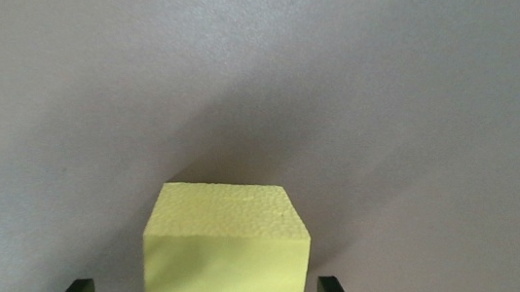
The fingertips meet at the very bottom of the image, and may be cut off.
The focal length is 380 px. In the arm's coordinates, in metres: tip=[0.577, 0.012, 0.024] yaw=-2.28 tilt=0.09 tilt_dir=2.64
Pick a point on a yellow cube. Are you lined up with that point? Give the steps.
Yellow cube: pixel (225, 291)
Spot straight below the gripper: (207, 282)
Gap right in the picture ~ 0.008 m
Gap up in the picture ~ 0.016 m, ignoring height (the point only appears below the landing spot because of the viewpoint)
Picture right, in the arm's axes = (cos(yaw), sin(yaw)) = (cos(-2.28), sin(-2.28)) = (-0.651, -0.759)
Picture up, in the arm's axes = (-sin(yaw), cos(yaw)) = (0.759, -0.651)
Move = gap right * picture right + gap up * picture up = 0.008 * (-0.651, -0.759) + 0.016 * (0.759, -0.651) = (0.007, -0.016) m
Target = tip + move = (0.577, 0.012) + (0.007, -0.016) = (0.584, -0.004) m
Distance to move = sqrt(0.007**2 + (-0.016)**2) = 0.017 m
Lined up (within 0.02 m)? 0.017 < 0.02, so yes
